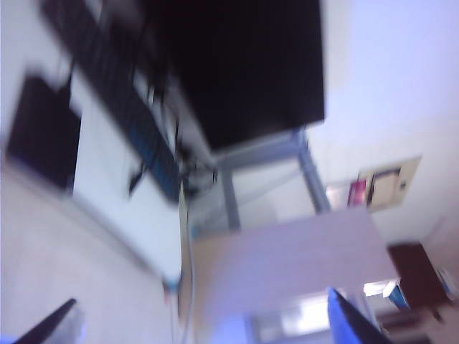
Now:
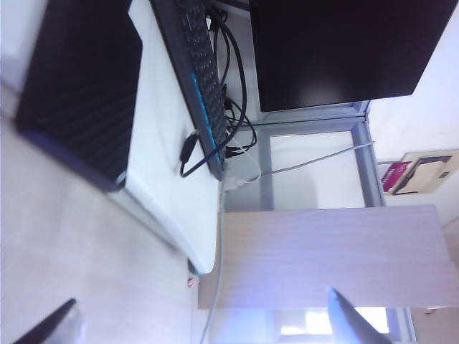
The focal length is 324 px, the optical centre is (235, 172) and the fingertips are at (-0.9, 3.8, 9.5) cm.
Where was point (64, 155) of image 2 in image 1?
[30, 169]
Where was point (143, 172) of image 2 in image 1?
[91, 190]
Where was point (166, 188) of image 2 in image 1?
[116, 204]
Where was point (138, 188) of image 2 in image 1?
[86, 200]
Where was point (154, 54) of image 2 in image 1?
[97, 119]
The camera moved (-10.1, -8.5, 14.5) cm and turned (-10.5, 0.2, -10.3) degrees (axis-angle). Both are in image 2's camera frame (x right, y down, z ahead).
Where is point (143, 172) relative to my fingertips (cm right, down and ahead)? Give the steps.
Same point in image 1: (91, 190)
Lens distortion: small
With the camera's turn undone = (91, 190) rotated by (10.5, -0.2, 10.3) degrees = (92, 104)
Parallax in y = 104 − 172 = -68 px
Pixels from centre = 104 − 172 = -68 px
Depth = (focal length × move down − pixels from centre × move ahead) / parallax = (324 × (-8.5) − (-68) × 14.5) / (-68) = (-2754 − (-986)) / (-68) = -1768 / (-68) = 26.0 cm
Right of the camera = (x − centre x) × depth / focal length = (143 − 235) × 26.0 / 324 = -7.4 cm
Down from the camera = (y − centre y) × depth / focal length = (172 − 172) × 26.0 / 324 = 0.0 cm
Offset = (right, down, depth) − fingertips = (-7.4, 0.0, 26.0) − (-0.9, 3.8, 9.5) = (-6.5, -3.8, 16.5) cm
Between the fingers? no
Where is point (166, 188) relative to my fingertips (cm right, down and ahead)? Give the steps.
Same point in image 1: (116, 204)
Lens distortion: small
With the camera's turn undone = (116, 204) rotated by (10.5, -0.2, 10.3) degrees = (116, 123)
Parallax in y = 123 − 188 = -65 px
Pixels from centre = 123 − 172 = -49 px
Depth = (focal length × move down − pixels from centre × move ahead) / parallax = (324 × (-8.5) − (-49) × 14.5) / (-65) = (-2754 − (-710.5)) / (-65) = -2043.5 / (-65) = 31.4 cm
Right of the camera = (x − centre x) × depth / focal length = (166 − 235) × 31.4 / 324 = -6.7 cm
Down from the camera = (y − centre y) × depth / focal length = (188 − 172) × 31.4 / 324 = 1.6 cm
Offset = (right, down, depth) − fingertips = (-6.7, 1.6, 31.4) − (-0.9, 3.8, 9.5) = (-5.8, -2.2, 21.9) cm
Between the fingers? no
